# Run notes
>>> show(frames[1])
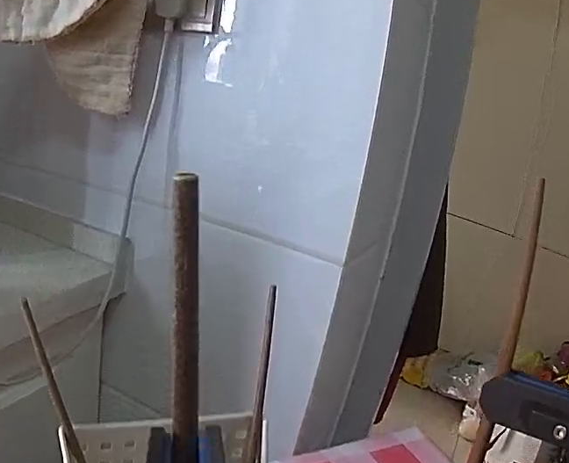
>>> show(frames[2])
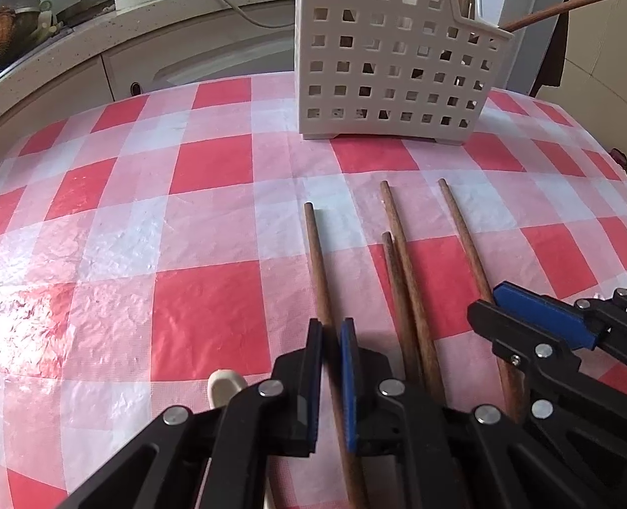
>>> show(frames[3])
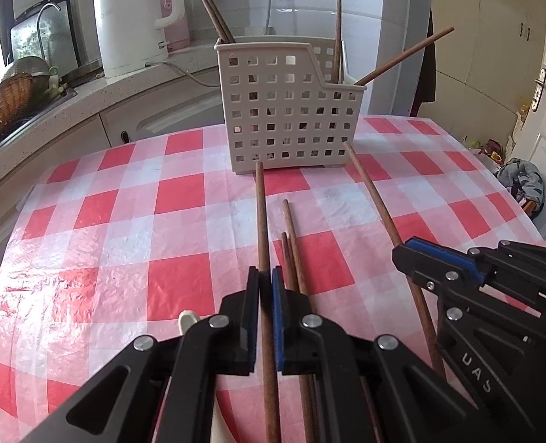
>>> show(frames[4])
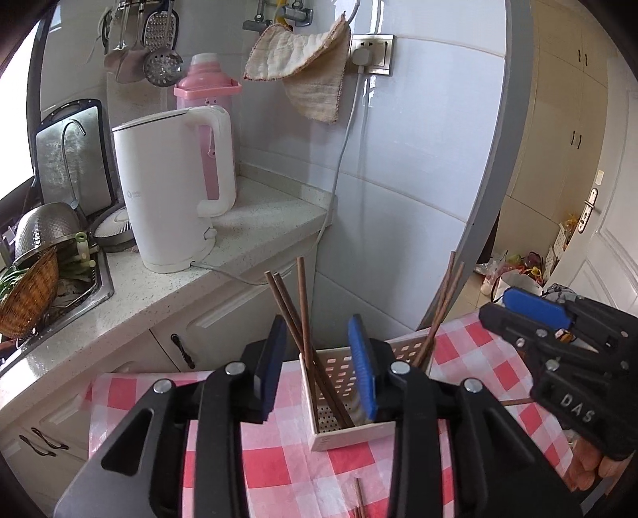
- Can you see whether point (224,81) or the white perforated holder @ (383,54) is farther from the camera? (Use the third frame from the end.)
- I'd go with point (224,81).
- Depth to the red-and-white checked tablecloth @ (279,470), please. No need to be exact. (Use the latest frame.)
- 0.22 m.
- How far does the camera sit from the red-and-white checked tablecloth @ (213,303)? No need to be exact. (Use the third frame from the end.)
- It's 0.14 m away.
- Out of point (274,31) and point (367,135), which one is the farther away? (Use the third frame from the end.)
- Point (274,31) is the farther one.
